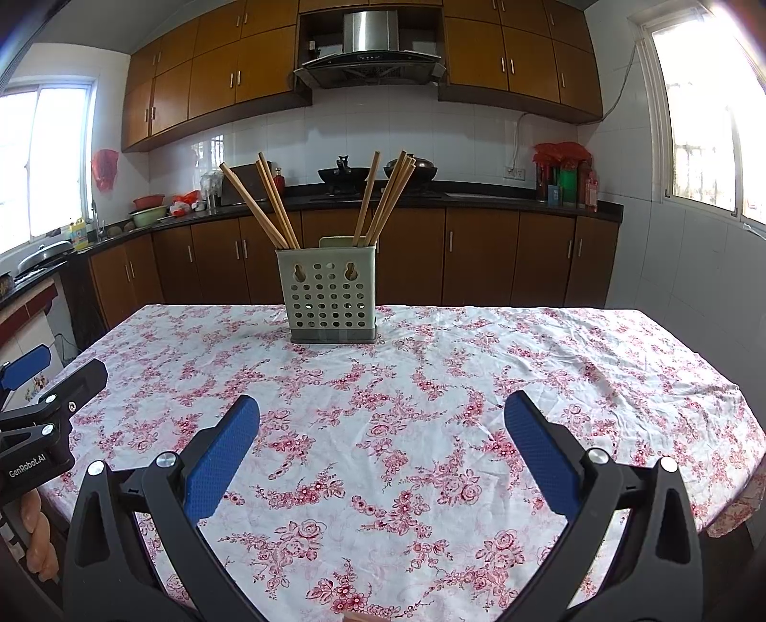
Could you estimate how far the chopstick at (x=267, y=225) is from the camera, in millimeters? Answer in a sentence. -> The chopstick at (x=267, y=225) lies at roughly 340 millimeters from the camera.
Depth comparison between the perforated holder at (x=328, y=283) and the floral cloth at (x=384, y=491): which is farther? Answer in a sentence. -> Out of the perforated holder at (x=328, y=283) and the floral cloth at (x=384, y=491), the one further from the camera is the perforated holder.
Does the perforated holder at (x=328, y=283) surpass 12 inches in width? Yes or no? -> no
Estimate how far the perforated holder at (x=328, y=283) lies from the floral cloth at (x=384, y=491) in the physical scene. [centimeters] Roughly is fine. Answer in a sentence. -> Measured in 3D, the distance from the floral cloth at (x=384, y=491) to the perforated holder at (x=328, y=283) is 27 centimeters.
